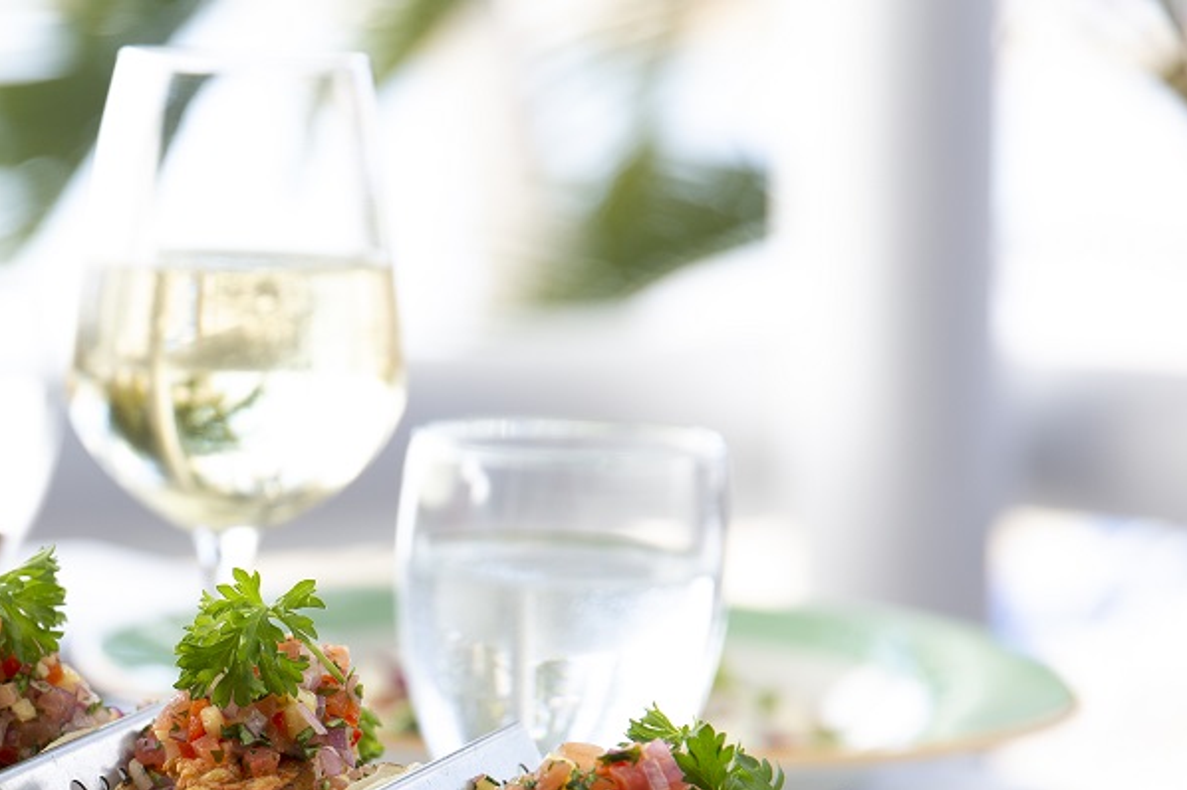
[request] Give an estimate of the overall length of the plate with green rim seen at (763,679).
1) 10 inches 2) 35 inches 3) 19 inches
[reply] 1)
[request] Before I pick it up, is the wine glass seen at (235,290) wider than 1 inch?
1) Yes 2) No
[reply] 1)
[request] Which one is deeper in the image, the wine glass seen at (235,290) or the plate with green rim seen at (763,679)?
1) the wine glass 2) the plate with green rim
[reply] 2)
